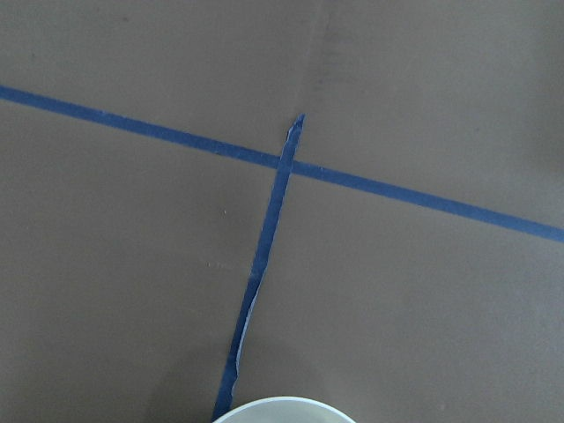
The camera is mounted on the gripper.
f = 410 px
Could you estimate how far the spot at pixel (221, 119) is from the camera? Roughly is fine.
approx. 0.30m
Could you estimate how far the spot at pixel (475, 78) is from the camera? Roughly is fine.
approx. 0.32m
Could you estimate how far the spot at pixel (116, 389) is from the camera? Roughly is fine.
approx. 0.26m
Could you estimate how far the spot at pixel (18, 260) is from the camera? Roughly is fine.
approx. 0.27m
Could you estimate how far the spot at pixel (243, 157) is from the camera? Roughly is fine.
approx. 0.29m
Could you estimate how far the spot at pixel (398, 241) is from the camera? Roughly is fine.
approx. 0.29m
